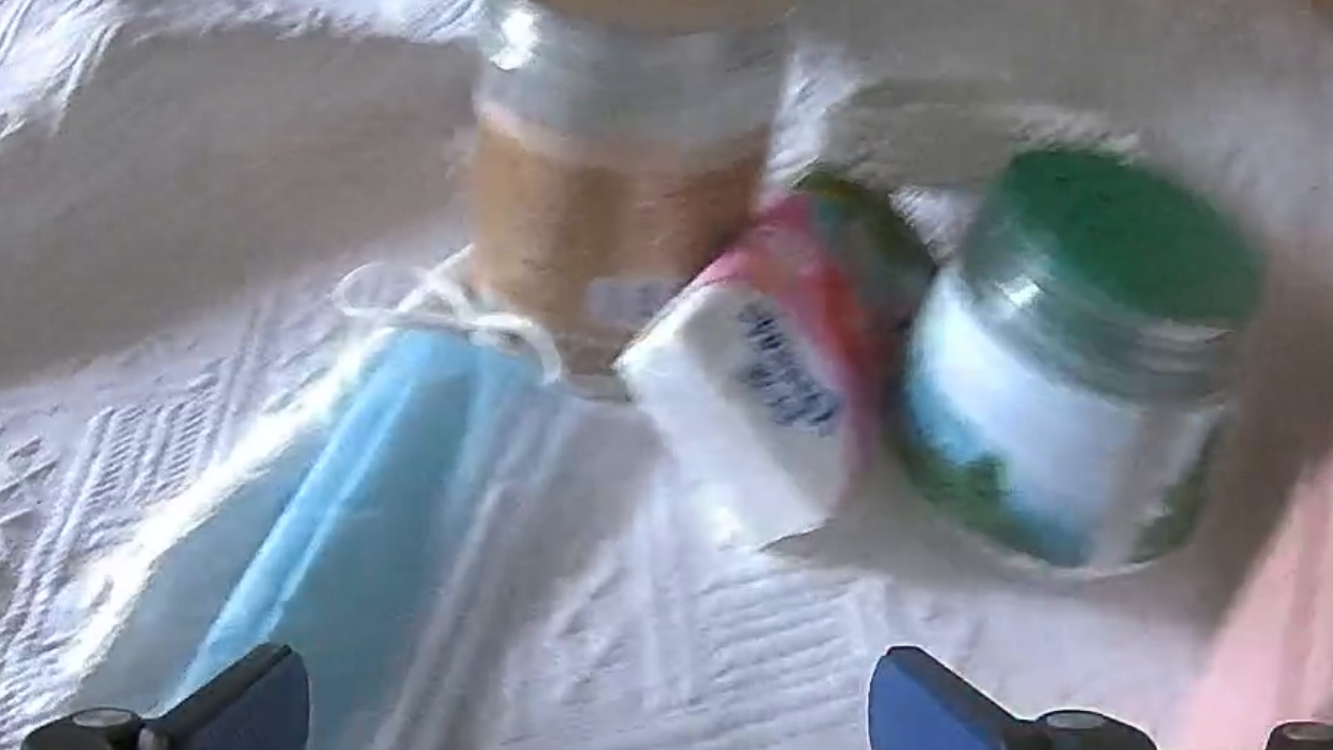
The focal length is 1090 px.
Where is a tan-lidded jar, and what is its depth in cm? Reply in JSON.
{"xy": [630, 45], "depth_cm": 21.0}
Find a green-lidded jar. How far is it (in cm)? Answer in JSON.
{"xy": [1080, 339], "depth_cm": 19.5}
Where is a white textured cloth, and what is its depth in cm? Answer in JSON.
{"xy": [60, 136], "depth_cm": 28.9}
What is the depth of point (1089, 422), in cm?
19.8
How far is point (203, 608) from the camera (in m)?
0.212
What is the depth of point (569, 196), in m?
0.236
